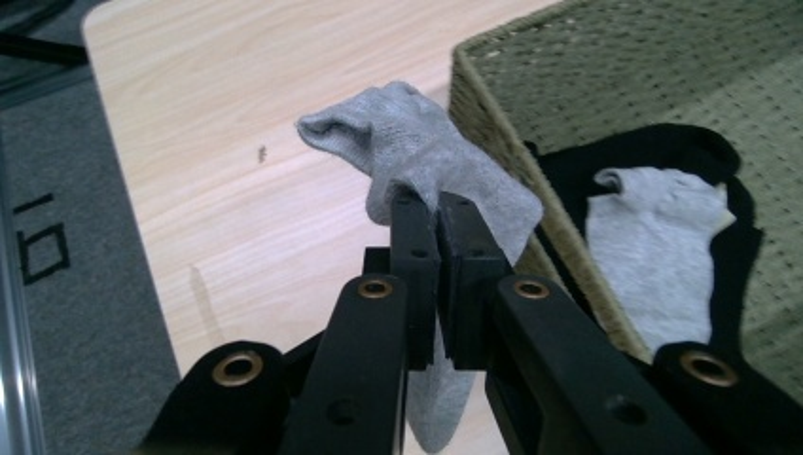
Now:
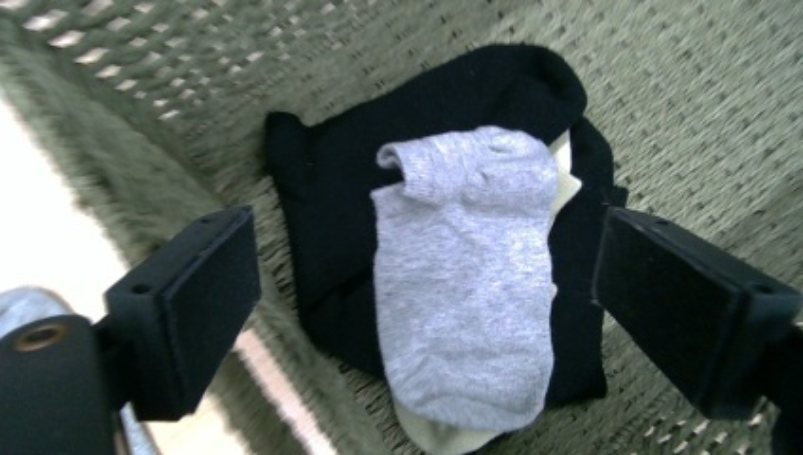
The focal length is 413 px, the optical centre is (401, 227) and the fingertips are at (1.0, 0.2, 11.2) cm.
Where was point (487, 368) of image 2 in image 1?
[660, 326]
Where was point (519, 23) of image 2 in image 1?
[685, 113]
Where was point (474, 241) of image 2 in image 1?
[660, 238]
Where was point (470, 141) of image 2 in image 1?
[664, 174]
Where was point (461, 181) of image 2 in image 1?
[657, 197]
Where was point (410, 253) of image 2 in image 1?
[614, 238]
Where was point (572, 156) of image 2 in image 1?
[728, 200]
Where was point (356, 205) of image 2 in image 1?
[575, 205]
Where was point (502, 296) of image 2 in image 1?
[675, 278]
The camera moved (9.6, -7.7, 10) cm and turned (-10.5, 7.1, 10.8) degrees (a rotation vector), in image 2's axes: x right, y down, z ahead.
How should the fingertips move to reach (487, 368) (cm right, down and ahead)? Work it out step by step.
In image 1: (660, 326)
Lens distortion: small
Corrected for the turn = (660, 326) rotated by (10.5, -7.1, -10.8) degrees = (596, 204)
Shift in y = 204 - 368 = -164 px
Pixels from centre = 204 - 227 = -23 px
Depth = (focal length * move down - pixels from centre * move ahead) / shift = (413 * (-7.7) - (-23) * 10) / (-164) = (-3180.1 - (-230)) / (-164) = -2950.1 / (-164) = 18.0 cm
Right of the camera = (x - centre x) * depth / focal length = (487 - 401) * 18.0 / 413 = 3.7 cm
Down from the camera = (y - centre y) * depth / focal length = (368 - 227) * 18.0 / 413 = 6.1 cm
From the fingertips = (right, down, depth) - fingertips = (3.7, 6.1, 18.0) - (1.0, 0.2, 11.2) = (2.7, 5.9, 6.8) cm
Between the fingers? no
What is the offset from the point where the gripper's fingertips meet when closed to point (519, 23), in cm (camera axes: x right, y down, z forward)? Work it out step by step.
In image 1: (685, 113)
Lens distortion: small
Corrected for the turn = (685, 113) rotated by (10.5, -7.1, -10.8) degrees = (601, -10)
Shift in x = 601 - 519 = 82 px
Pixels from centre = 601 - 401 = 200 px
Depth = (focal length * move right - pixels from centre * move ahead) / shift = (413 * 9.6 - 200 * 10) / 82 = (3964.8 - 2000) / 82 = 1964.8 / 82 = 24.0 cm
Right of the camera = (x - centre x) * depth / focal length = (519 - 401) * 24.0 / 413 = 6.9 cm
Down from the camera = (y - centre y) * depth / focal length = (23 - 227) * 24.0 / 413 = -11.9 cm
From the fingertips = (right, down, depth) - fingertips = (6.9, -11.9, 24.0) - (1.0, 0.2, 11.2) = (5.9, -12.1, 12.8) cm
Between the fingers? no
